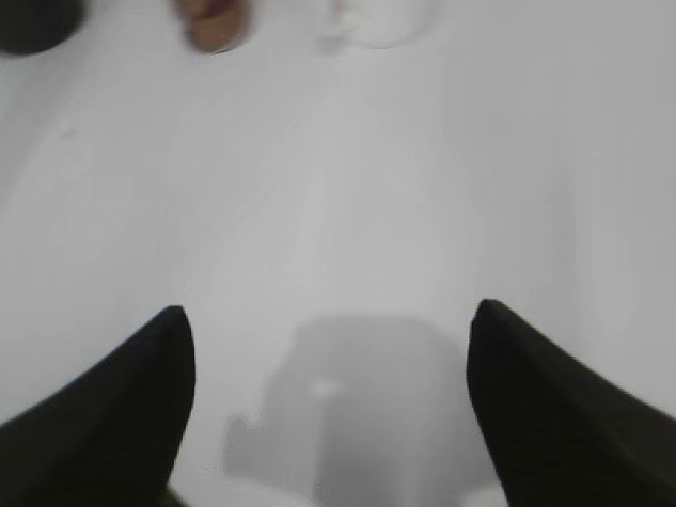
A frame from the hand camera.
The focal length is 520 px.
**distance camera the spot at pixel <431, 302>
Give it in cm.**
Maybe 29.0 centimeters.

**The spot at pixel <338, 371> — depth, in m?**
It's 0.279 meters away.

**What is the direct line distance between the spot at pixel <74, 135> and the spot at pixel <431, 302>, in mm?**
278 millimeters

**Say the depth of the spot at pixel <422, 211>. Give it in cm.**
31.5 centimeters or so.

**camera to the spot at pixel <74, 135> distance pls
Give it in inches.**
14.8 inches from the camera.

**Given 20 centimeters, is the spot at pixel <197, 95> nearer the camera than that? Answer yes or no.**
No.

